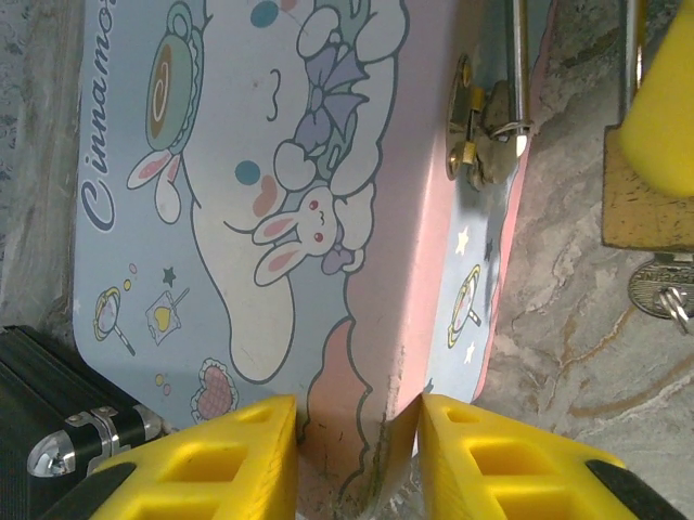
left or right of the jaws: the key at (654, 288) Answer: right
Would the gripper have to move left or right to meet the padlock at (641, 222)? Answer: right
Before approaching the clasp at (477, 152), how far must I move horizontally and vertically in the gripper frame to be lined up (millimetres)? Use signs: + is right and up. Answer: +25, +53
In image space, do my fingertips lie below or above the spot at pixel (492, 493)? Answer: above
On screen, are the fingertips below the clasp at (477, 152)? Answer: yes
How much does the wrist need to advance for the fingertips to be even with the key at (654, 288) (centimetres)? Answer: 3.2
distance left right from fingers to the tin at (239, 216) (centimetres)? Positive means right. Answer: -2.8
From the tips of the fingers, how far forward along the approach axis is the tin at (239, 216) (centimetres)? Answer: 2.5
